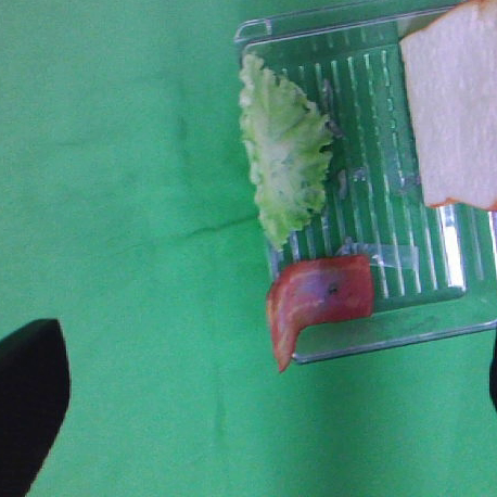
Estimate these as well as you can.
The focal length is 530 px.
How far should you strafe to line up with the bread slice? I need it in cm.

right 9.6

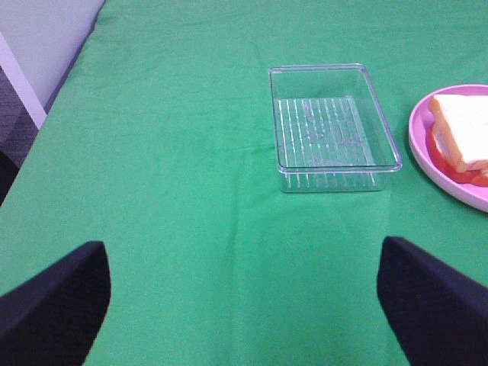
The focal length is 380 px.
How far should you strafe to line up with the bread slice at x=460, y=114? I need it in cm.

right 26.9

